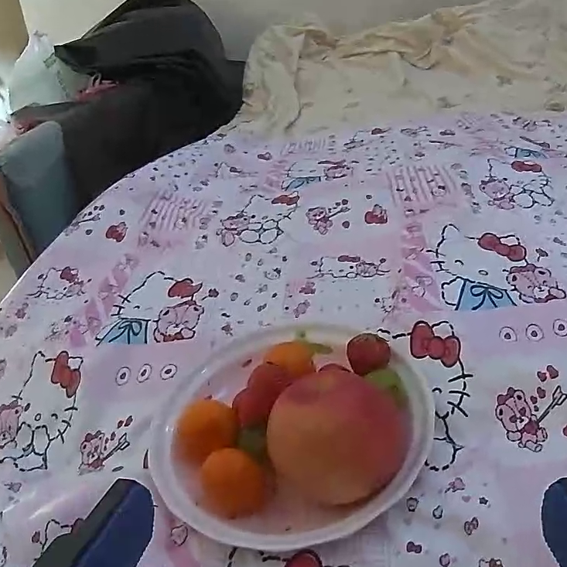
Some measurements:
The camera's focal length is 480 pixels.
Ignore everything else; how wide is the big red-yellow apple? 8.4 centimetres
